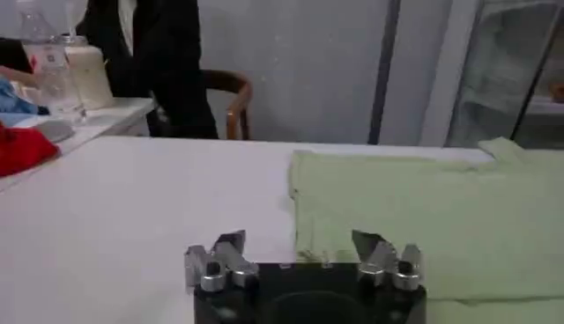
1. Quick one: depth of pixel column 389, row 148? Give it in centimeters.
52.6 cm
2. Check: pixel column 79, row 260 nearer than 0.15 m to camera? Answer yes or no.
no
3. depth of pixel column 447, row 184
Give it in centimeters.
41.3 cm
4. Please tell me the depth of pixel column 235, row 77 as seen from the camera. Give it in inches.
51.2 in
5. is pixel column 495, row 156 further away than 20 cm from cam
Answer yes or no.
yes
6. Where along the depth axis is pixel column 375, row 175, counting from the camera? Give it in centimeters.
43.3 cm
